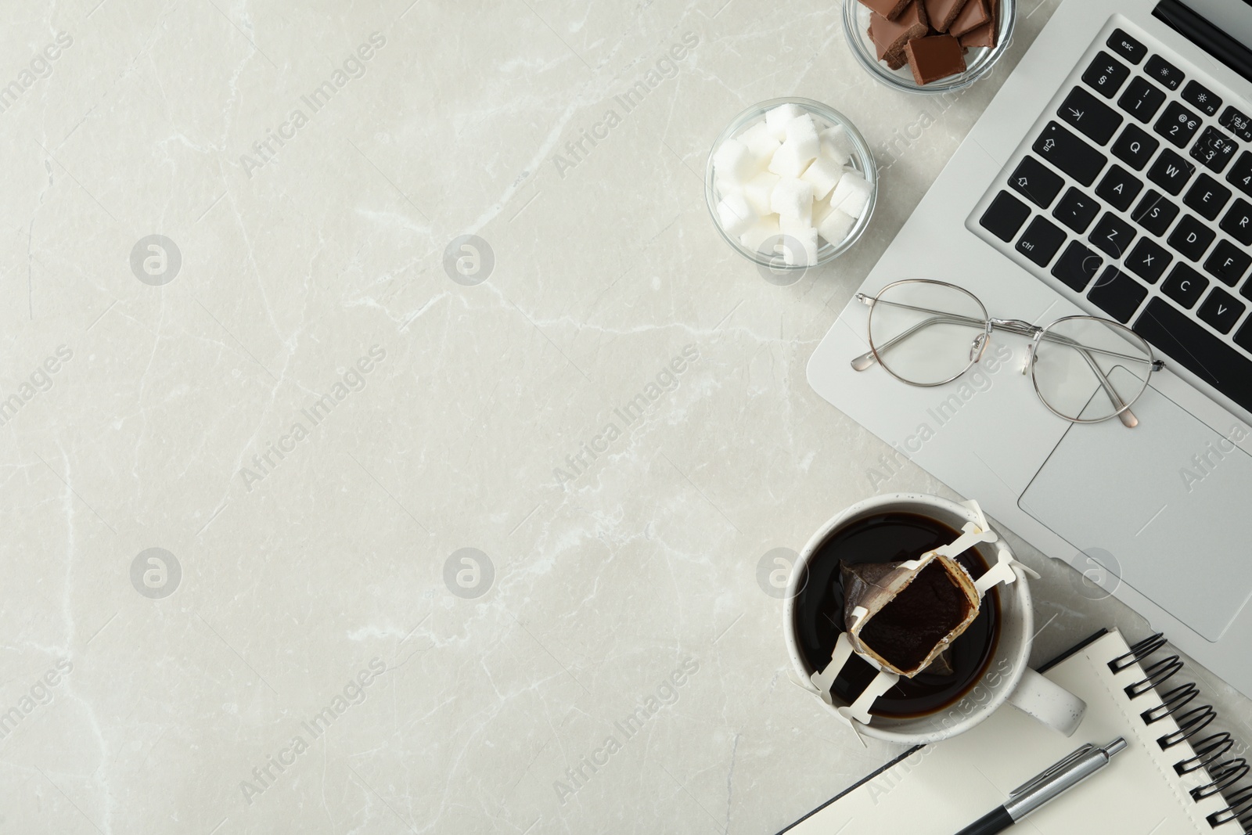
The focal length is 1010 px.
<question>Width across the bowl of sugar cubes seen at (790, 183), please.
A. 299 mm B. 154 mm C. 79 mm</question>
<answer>C</answer>
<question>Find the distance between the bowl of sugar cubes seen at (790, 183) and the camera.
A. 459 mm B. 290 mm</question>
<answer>A</answer>
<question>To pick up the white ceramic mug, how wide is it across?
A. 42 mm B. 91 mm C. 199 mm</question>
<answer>B</answer>
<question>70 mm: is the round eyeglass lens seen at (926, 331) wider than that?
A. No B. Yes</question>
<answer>A</answer>
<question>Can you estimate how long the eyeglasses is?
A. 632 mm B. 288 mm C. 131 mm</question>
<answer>C</answer>
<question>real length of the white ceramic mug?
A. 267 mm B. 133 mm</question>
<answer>B</answer>
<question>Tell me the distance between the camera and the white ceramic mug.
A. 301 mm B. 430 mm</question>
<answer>B</answer>
